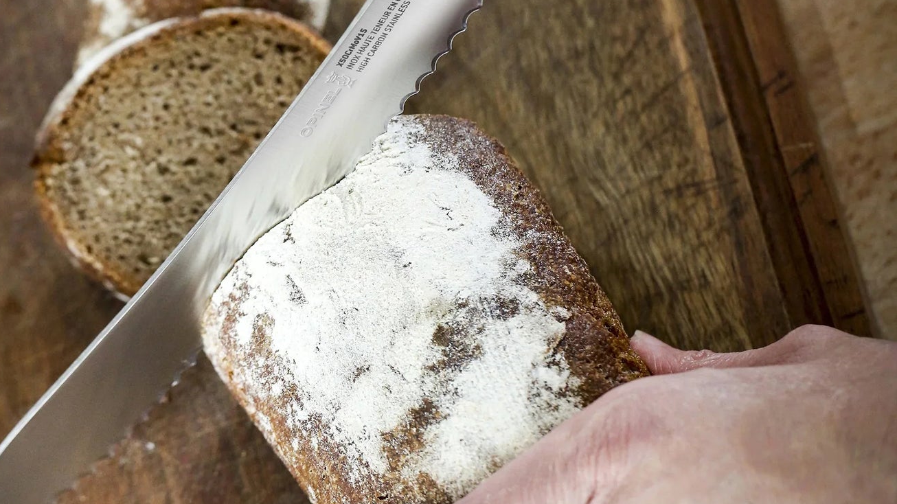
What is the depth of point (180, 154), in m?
0.618
